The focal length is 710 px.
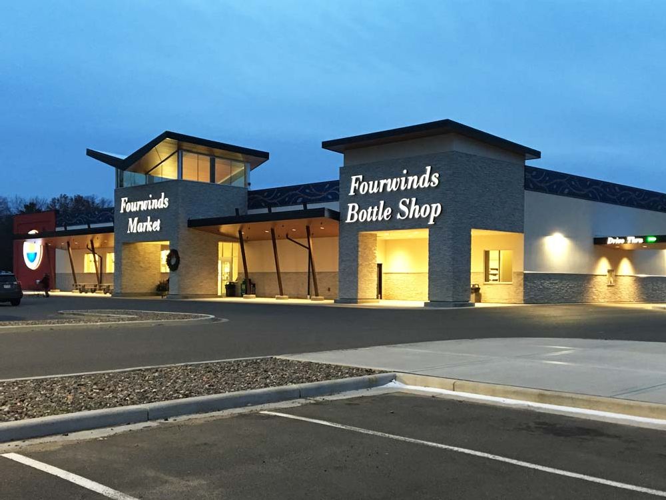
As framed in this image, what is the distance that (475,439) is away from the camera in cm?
711

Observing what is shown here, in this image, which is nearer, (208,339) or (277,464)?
(277,464)

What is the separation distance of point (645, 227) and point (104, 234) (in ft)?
120

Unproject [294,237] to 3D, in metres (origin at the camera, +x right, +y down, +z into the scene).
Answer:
(-2.40, -0.76, 43.44)

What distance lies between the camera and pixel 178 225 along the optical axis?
4306cm

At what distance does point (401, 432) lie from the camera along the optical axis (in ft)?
24.3

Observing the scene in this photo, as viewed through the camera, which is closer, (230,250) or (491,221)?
(491,221)

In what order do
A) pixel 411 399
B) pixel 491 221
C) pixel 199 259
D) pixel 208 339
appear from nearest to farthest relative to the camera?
pixel 411 399, pixel 208 339, pixel 491 221, pixel 199 259

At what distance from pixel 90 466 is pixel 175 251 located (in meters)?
37.8

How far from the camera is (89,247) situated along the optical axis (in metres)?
56.2

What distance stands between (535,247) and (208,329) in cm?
2210

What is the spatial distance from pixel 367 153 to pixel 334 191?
20.9 feet

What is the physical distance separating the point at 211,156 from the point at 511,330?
29737mm

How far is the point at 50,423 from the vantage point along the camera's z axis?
7.20 metres

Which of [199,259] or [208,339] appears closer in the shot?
[208,339]

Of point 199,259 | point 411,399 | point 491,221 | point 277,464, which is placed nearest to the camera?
point 277,464

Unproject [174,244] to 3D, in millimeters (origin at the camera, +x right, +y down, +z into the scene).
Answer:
(-9684, -347, 43250)

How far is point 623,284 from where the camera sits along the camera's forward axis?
4250 cm

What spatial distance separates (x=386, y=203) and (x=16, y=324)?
65.5 feet

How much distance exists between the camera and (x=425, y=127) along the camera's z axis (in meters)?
33.0

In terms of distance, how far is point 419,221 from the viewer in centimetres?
3397

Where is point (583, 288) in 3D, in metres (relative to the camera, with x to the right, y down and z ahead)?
(13.96, 2.14, 39.44)

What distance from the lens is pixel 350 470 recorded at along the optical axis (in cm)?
595
